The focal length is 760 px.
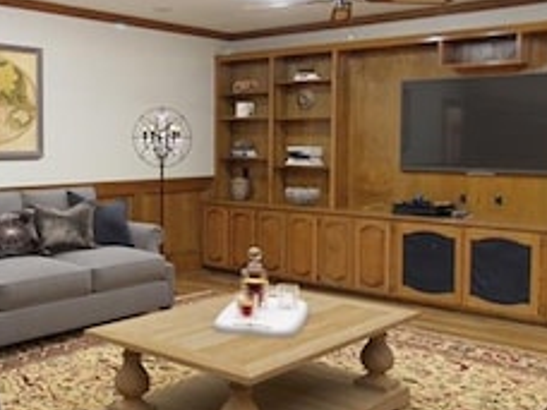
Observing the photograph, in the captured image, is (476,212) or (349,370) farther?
(476,212)

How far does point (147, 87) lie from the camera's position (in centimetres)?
699

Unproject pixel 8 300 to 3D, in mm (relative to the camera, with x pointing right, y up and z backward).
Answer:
(-1587, -578, -4372)

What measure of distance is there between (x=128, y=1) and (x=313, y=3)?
1.51 m

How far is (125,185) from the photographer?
22.4 ft

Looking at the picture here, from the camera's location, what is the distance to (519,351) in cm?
519

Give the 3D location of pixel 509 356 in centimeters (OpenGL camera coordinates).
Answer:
(137, -91, -505)

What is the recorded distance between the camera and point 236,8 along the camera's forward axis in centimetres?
640

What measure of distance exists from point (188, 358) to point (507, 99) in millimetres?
4178

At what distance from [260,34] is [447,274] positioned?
306cm

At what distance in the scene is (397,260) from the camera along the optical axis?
6.48 m

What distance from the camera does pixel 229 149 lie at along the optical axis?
7.94m

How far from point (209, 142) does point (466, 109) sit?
2497 millimetres

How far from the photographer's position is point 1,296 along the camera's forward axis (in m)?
4.34

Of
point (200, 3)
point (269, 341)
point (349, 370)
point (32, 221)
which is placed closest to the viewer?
point (269, 341)

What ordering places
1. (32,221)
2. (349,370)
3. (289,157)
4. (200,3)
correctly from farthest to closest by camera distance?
(289,157), (200,3), (32,221), (349,370)

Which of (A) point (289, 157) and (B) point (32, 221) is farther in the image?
(A) point (289, 157)

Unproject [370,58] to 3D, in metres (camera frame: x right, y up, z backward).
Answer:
(0.82, 1.32, -7.12)

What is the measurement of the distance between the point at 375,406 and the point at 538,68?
11.8 ft

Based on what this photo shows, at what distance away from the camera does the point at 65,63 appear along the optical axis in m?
6.15

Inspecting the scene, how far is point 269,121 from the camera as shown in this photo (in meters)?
7.46

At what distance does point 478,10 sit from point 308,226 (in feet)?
7.26

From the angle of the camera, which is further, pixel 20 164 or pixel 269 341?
pixel 20 164
